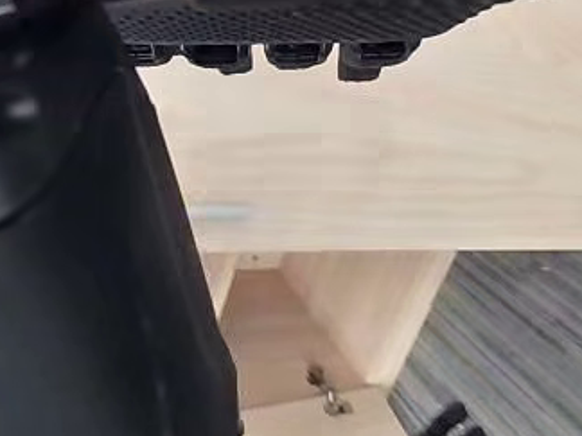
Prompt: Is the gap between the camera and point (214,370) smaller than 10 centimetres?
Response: Yes

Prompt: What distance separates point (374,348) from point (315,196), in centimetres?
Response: 40.5 centimetres

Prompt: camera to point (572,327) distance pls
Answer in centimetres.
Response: 71.9 centimetres

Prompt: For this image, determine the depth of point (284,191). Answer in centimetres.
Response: 57.9 centimetres

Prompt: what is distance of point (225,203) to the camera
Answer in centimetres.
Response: 55.0 centimetres

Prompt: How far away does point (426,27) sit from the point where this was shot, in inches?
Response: 3.1 inches

